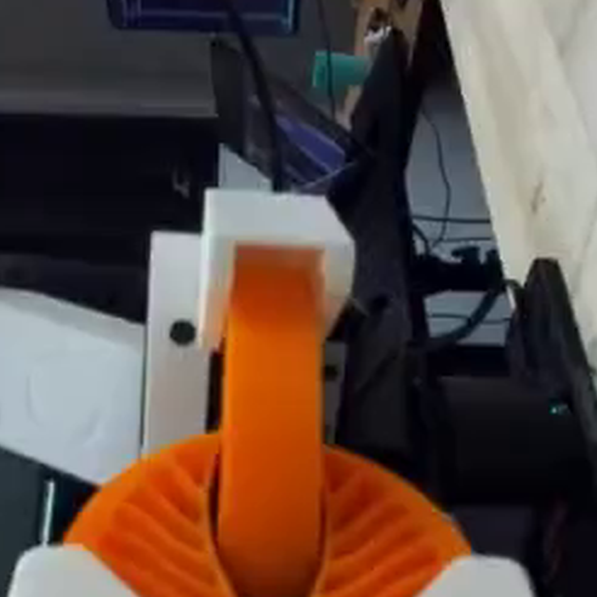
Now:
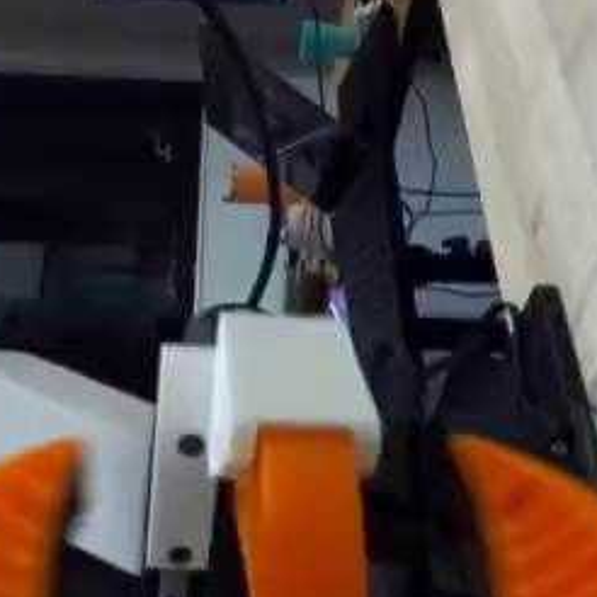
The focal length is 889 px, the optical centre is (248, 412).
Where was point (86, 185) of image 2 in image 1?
[103, 219]
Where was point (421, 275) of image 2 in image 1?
[431, 285]
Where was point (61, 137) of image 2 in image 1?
[79, 173]
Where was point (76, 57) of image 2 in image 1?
[94, 95]
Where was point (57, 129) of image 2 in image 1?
[75, 166]
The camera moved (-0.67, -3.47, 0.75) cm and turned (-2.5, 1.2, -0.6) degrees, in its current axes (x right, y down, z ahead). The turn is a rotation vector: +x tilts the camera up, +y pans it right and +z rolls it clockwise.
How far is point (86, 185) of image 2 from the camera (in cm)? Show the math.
In image 1: (103, 219)
Lens distortion: small
Without the rotation = (103, 219) rotated by (2.5, -1.2, 0.6) degrees = (84, 176)
Shift in y = 176 − 185 = -9 px, too small to triangulate
Depth ≈ 334.7 cm
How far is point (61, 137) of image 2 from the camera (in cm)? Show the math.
In image 1: (79, 173)
Lens distortion: small
Without the rotation = (79, 173) rotated by (2.5, -1.2, 0.6) degrees = (60, 128)
Shift in y = 128 − 137 = -9 px, too small to triangulate
Depth ≈ 338.4 cm
